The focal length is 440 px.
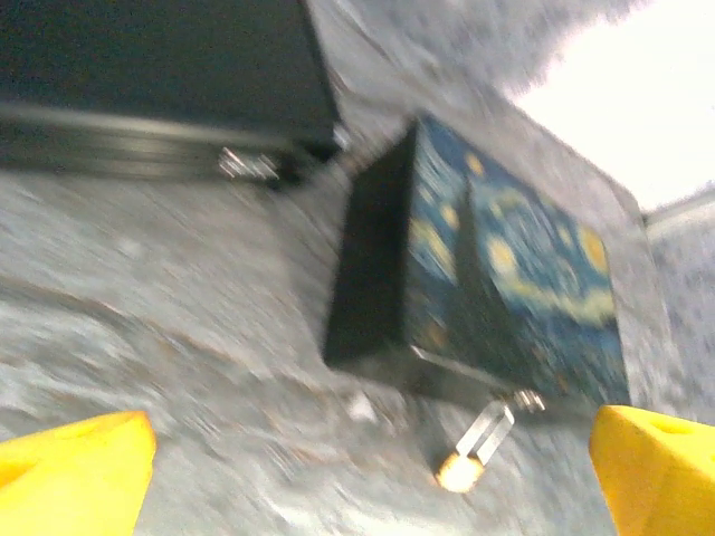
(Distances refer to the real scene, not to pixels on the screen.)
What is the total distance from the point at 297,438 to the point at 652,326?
0.589 m

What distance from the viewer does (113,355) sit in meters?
0.226

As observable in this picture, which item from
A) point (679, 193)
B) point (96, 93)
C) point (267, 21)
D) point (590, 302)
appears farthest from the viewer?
point (679, 193)

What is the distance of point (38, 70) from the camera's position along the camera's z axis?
18.6 centimetres

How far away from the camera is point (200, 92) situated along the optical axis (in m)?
0.230

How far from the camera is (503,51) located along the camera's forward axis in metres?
0.535

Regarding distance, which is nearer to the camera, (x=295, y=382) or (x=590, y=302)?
(x=295, y=382)

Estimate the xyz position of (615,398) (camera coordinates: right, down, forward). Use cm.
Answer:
(19.6, 10.1, 33.8)

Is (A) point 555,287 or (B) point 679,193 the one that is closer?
(A) point 555,287

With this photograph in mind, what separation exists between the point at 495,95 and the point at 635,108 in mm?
206

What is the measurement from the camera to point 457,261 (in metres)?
0.280

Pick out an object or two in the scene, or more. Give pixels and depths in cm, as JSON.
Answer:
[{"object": "padlock", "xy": [460, 471], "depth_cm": 31.0}]

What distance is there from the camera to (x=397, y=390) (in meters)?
0.323

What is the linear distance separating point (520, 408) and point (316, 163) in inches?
8.51

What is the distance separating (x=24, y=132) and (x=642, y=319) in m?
0.708

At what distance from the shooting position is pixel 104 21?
21.1cm

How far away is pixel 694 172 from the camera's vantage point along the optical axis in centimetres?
71.8

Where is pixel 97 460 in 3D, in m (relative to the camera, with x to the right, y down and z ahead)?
(-0.047, 0.034, 0.076)
